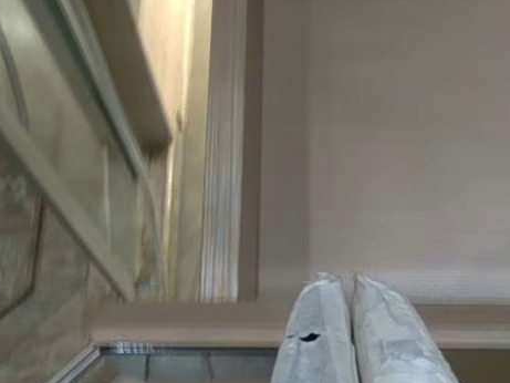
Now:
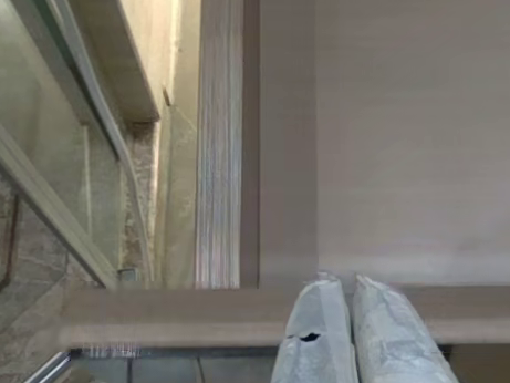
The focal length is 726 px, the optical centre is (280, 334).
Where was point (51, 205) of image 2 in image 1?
[77, 218]
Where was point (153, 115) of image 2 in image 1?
[167, 138]
